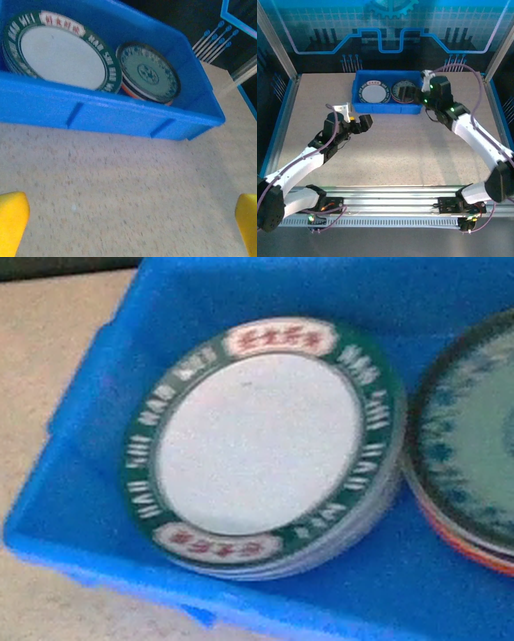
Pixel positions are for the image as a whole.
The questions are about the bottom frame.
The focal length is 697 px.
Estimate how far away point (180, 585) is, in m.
0.324
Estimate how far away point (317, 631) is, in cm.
28.3
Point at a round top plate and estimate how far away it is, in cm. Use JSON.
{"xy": [257, 443], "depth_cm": 44.5}
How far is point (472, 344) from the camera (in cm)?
38.9
